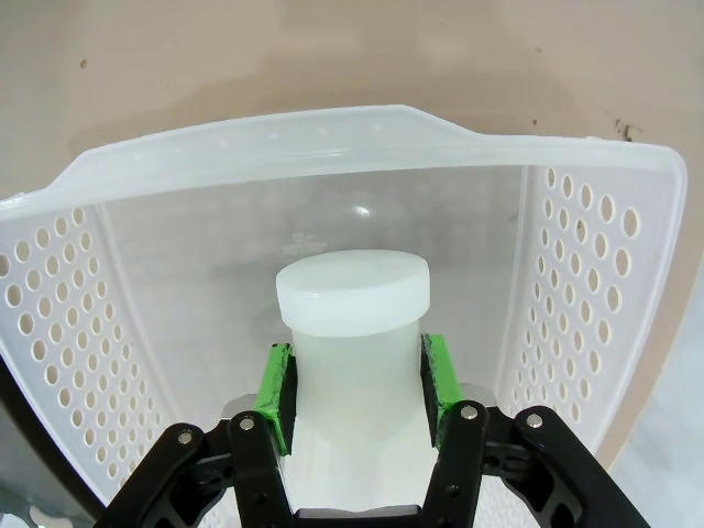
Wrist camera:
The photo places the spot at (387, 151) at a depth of 7.3 cm.
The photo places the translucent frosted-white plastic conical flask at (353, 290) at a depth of 11.8 cm.
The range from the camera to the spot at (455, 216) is 15.6 cm.
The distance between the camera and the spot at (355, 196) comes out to 15.3 cm.
